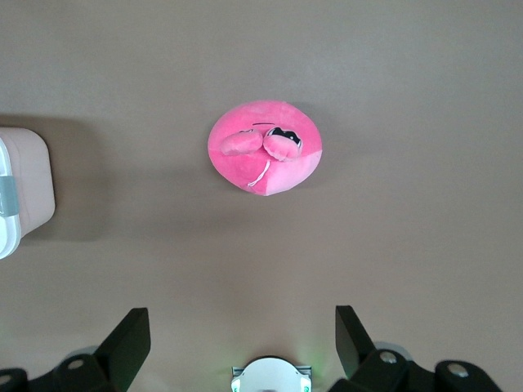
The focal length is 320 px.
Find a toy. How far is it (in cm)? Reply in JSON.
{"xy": [264, 146], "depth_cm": 44.6}
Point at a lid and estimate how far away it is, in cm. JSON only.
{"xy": [10, 220], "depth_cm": 50.9}
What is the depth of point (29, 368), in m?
0.778
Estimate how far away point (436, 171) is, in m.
0.611
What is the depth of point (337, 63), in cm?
56.7
